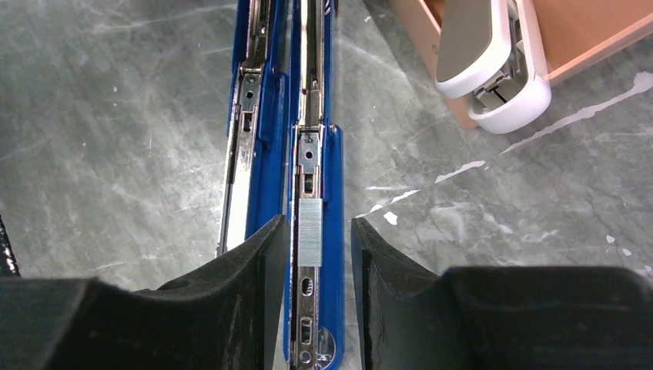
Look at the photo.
The stapler at (490, 69), relative to the gripper: left side or right side?
Answer: Right.
remaining TCP advance to the stapler at (490, 69)?
Answer: 24 millimetres.
